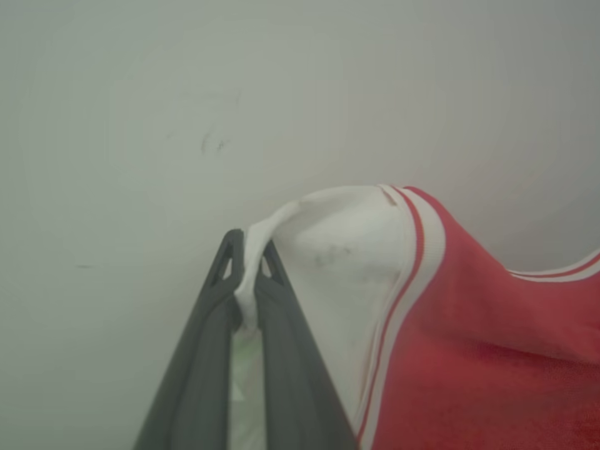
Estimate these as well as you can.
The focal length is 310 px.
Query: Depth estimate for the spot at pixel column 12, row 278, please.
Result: 21.6 cm
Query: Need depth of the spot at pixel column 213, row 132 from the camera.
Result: 21.1 cm
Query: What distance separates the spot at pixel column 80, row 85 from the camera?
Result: 18.1 cm
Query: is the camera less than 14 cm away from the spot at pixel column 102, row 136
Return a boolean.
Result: false
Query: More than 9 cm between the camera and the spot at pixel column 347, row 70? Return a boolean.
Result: true
